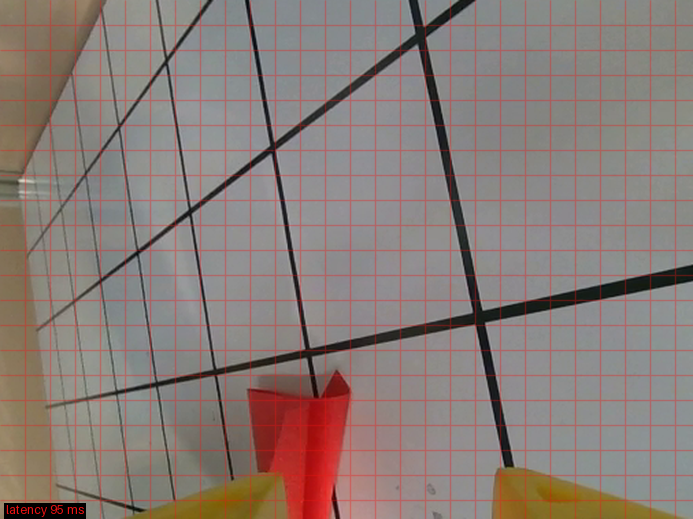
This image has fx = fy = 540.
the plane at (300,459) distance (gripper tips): 6.0 inches
